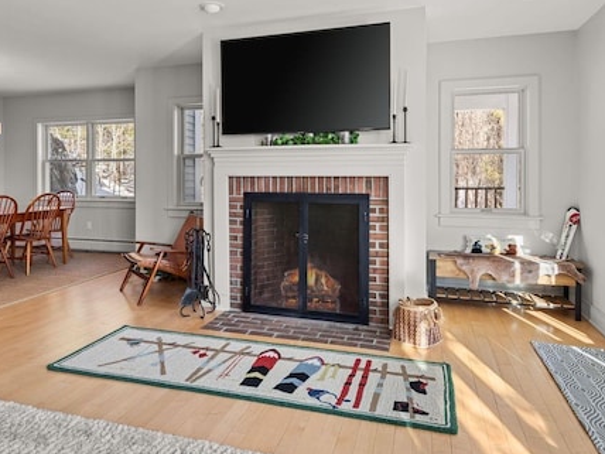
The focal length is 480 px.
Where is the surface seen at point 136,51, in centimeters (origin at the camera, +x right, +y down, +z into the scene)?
(-178, -188, 503)

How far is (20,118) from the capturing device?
753cm

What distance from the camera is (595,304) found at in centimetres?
393

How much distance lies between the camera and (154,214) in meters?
5.90

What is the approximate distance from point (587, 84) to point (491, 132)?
875 mm

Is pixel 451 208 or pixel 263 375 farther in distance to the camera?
pixel 451 208

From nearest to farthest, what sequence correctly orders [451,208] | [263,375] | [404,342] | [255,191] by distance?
[263,375] → [404,342] → [255,191] → [451,208]

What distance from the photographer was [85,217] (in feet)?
24.1

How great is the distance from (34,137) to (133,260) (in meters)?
4.38

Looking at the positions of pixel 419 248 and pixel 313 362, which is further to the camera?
pixel 419 248

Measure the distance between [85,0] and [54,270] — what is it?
11.4ft

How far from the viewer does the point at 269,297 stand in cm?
406

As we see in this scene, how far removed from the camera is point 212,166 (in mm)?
4189

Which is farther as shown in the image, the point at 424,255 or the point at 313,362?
the point at 424,255

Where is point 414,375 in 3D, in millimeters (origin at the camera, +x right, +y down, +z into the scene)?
(651, 862, 2836)

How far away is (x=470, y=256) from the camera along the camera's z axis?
4239 mm

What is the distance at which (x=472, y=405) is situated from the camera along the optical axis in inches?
98.1

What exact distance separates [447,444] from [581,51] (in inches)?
144

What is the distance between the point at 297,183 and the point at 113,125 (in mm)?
4484

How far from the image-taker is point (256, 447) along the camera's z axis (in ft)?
6.76

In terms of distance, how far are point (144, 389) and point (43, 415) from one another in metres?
0.51

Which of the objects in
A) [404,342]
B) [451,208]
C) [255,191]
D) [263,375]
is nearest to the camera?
[263,375]

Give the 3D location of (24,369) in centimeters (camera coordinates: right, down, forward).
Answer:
(-165, 85, 280)
